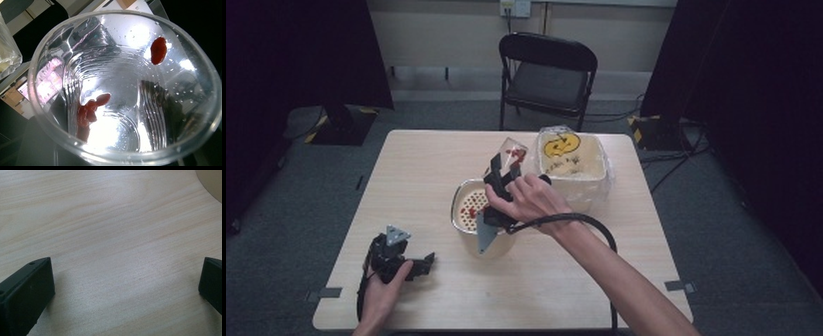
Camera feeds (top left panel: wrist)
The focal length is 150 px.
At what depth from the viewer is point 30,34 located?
840mm

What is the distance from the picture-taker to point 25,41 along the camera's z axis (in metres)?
0.831

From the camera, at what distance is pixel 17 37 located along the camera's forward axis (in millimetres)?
817

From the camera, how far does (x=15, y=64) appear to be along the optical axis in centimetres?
24.2

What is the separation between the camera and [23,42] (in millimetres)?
827

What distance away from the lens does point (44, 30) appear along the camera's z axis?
86.4cm

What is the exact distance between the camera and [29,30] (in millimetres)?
836
